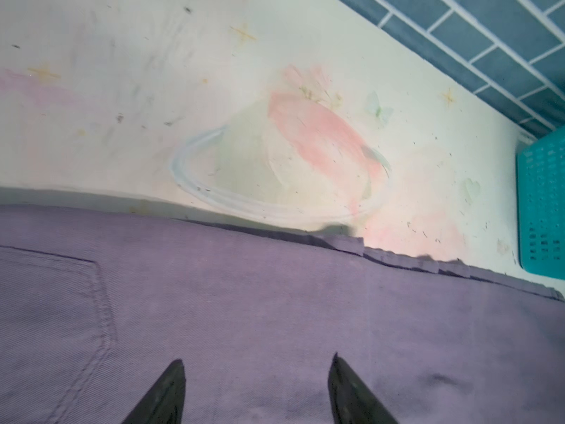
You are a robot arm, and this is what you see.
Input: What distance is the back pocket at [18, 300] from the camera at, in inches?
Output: approximately 6.2 in
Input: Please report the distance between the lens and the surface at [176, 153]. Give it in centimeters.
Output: approximately 22.1 cm
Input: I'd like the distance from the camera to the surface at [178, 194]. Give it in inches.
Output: approximately 8.5 in
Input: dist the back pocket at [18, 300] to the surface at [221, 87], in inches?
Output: approximately 9.7 in
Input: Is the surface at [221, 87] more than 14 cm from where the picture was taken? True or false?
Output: true
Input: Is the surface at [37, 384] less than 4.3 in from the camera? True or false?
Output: false
